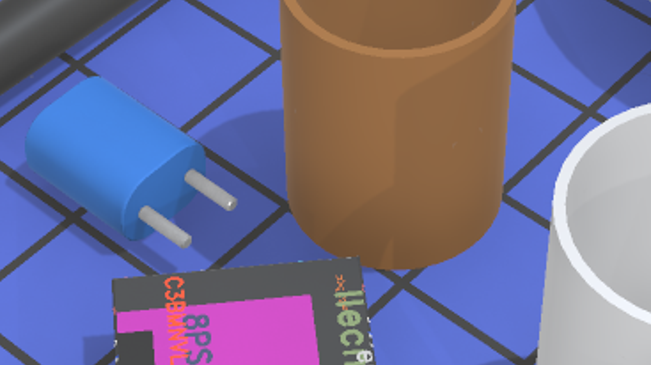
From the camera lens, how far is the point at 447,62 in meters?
0.56

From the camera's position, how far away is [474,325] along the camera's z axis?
611 millimetres

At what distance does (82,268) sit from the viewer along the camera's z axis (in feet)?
2.06

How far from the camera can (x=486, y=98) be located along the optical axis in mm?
585

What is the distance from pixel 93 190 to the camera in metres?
0.62

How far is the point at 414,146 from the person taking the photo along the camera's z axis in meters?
0.58
